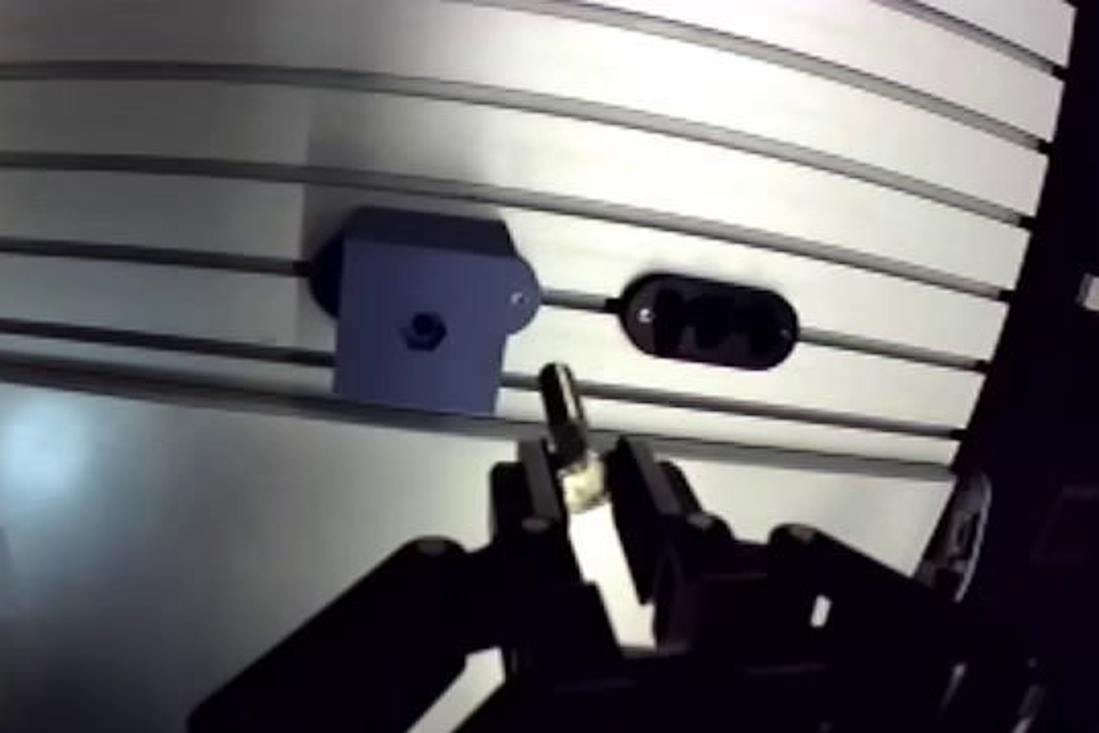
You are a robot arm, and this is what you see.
From the image, the width of the black oval holder plate located at (x=694, y=320) is estimated at 0.043 meters.
From the viewpoint of this photo, the black oval holder plate located at (x=694, y=320) is 0.397 meters away.
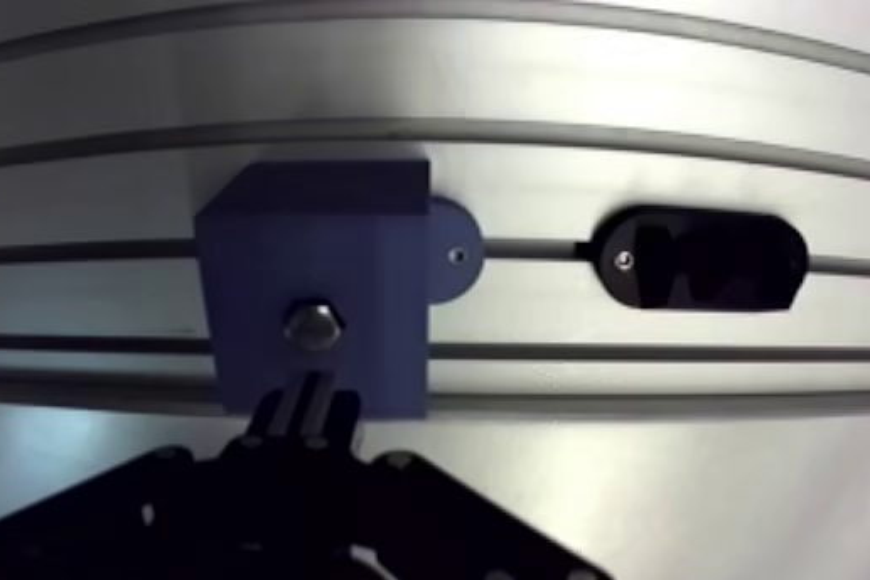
From the image, the width of the bolt located at (x=314, y=324) is estimated at 0.018 meters.
From the viewpoint of this photo, the bolt located at (x=314, y=324) is 0.204 meters away.
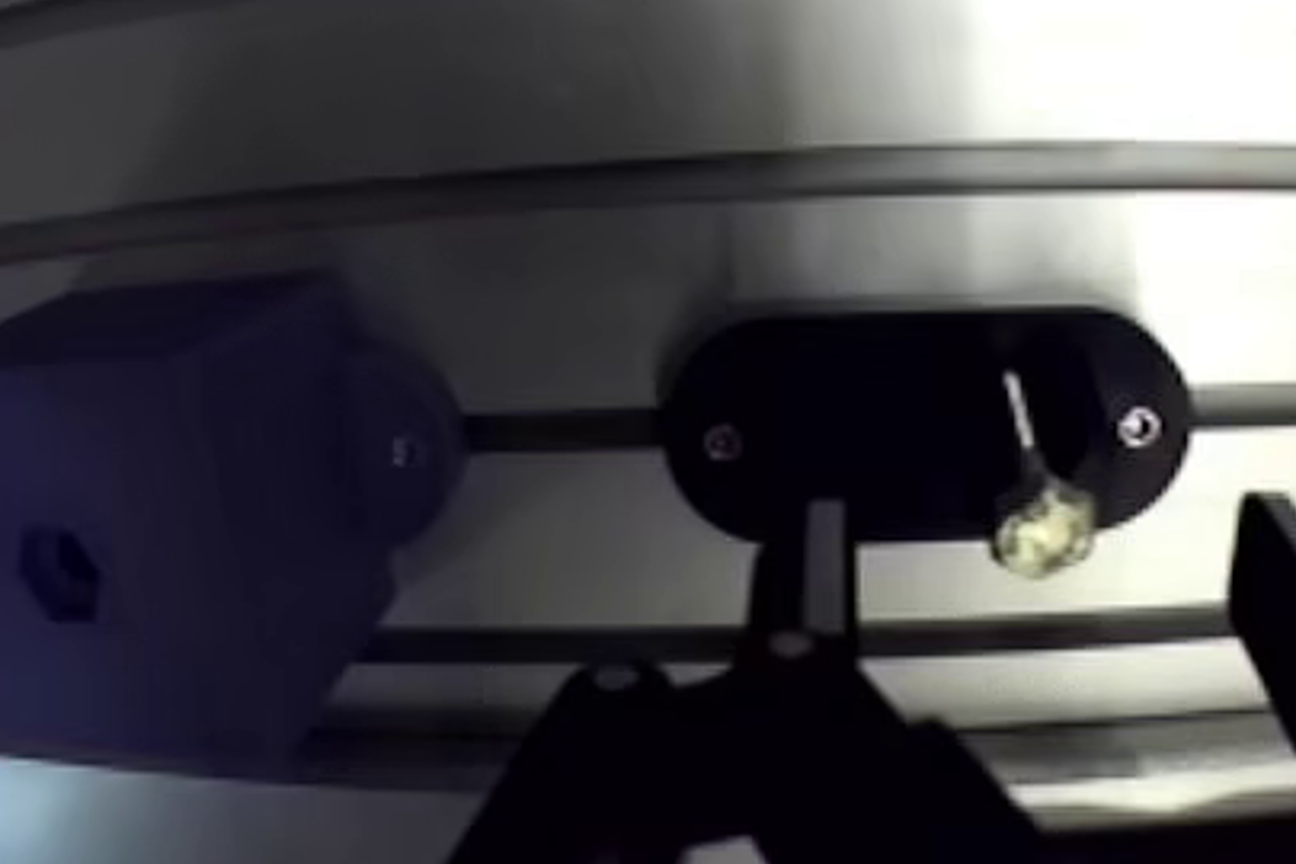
From the image, the width of the black oval holder located at (x=846, y=408) is estimated at 0.043 meters.
From the viewpoint of this photo, the small silver bolt located at (x=1137, y=427) is 0.233 meters away.
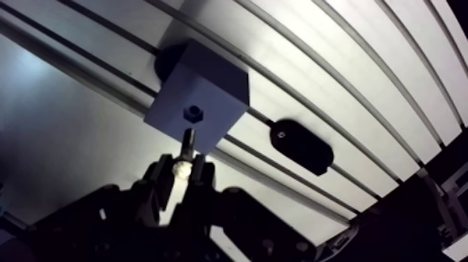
From the image, the width of the blue-grey block located at (x=205, y=85) is estimated at 0.074 meters.
From the viewpoint of this photo, the blue-grey block located at (x=205, y=85) is 0.226 meters away.
